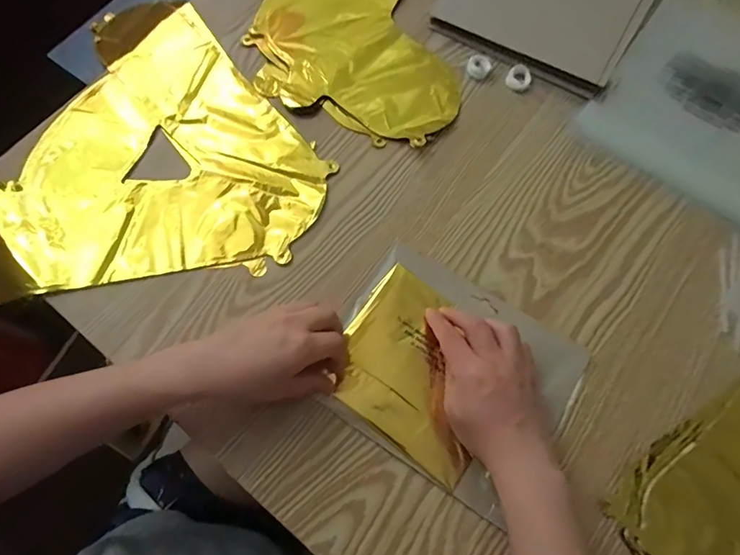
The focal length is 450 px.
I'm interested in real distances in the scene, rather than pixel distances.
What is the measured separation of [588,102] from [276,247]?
36.0 cm

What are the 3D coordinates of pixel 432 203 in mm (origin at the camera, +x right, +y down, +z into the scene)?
(59, -72, 452)

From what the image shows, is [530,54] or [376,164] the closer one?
[376,164]

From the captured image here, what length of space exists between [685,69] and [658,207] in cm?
17.3

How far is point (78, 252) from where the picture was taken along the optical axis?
0.397 metres

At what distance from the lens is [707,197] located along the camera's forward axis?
474mm

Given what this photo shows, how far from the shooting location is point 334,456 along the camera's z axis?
0.362 meters

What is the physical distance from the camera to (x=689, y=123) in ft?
1.638

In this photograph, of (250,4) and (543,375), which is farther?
(250,4)

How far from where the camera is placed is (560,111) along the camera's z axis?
49.9cm

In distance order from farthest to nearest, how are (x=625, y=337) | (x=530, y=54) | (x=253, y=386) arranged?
(x=530, y=54)
(x=625, y=337)
(x=253, y=386)

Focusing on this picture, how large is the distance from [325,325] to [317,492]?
13.2cm

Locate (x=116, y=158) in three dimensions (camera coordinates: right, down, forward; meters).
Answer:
(-0.257, -0.121, 0.438)

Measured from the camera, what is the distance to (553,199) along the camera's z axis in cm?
46.4

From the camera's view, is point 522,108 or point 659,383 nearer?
point 659,383

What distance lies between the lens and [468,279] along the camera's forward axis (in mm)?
428

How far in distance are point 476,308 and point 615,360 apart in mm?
123

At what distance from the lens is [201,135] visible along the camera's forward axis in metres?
0.457

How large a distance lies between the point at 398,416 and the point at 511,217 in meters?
0.219

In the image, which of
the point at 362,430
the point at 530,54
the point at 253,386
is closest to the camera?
the point at 253,386

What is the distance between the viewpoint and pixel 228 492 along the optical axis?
494 mm

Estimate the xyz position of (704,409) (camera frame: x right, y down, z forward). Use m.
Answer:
(0.270, 0.108, 0.398)

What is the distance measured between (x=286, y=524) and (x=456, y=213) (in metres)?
0.310
